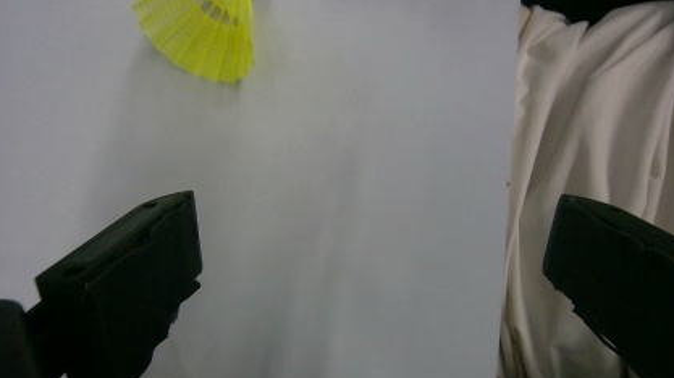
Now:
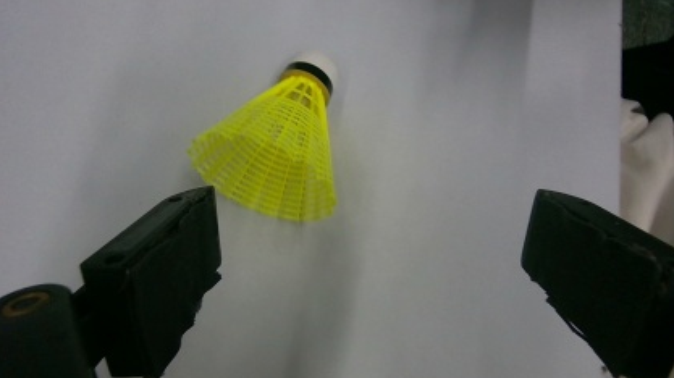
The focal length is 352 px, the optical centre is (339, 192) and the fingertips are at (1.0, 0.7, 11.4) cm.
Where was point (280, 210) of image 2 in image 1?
[219, 74]
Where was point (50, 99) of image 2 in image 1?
out of view
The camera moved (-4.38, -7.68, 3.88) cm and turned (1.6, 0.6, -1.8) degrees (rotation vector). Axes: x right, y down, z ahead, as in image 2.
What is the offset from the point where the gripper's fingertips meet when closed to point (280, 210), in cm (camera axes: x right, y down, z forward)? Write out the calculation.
In image 1: (219, 74)
Lens distortion: small
Corrected for the turn = (219, 74) rotated by (-1.6, -0.6, 1.8) degrees = (220, 81)
Disparity in y = 81 - 210 = -129 px
Pixels from centre = 81 - 192 = -111 px
Depth = (focal length × move down - pixels from centre × move ahead) / disparity = (352 × (-7.68) - (-111) × 3.88) / (-129) = (-2703.36 - (-430.68)) / (-129) = -2272.68 / (-129) = 17.6 cm
Right of the camera = (x - centre x) × depth / focal length = (280 - 339) × 17.6 / 352 = -3.0 cm
Down from the camera = (y - centre y) × depth / focal length = (210 - 192) × 17.6 / 352 = 0.9 cm
Offset = (right, down, depth) - fingertips = (-3.0, 0.9, 17.6) - (1.0, 0.7, 11.4) = (-4.0, 0.2, 6.2) cm
Would closing now pinch that exact spot? no
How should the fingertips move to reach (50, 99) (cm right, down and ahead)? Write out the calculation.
In image 1: out of view, so can't triangulate
Depth ≈ 17.2 cm
Right of the camera ≈ -14.3 cm
Down from the camera ≈ -4.6 cm
Offset = (right, down, depth) - fingertips = (-14.3, -4.6, 17.2) - (1.0, 0.7, 11.4) = (-15.3, -5.3, 5.8) cm
Would closing now pinch that exact spot? no
